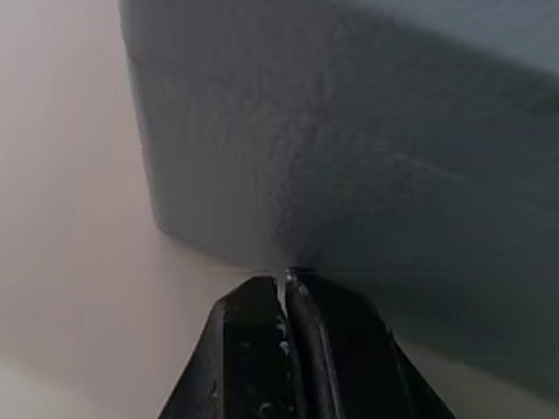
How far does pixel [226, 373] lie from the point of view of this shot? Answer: 2.8 inches
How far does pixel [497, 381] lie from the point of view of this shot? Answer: 4.0 inches
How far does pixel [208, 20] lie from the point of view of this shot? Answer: 2.4 inches
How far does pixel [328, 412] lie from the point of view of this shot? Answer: 2.7 inches
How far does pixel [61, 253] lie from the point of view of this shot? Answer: 4.1 inches
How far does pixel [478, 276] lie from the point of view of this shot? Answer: 3.0 inches
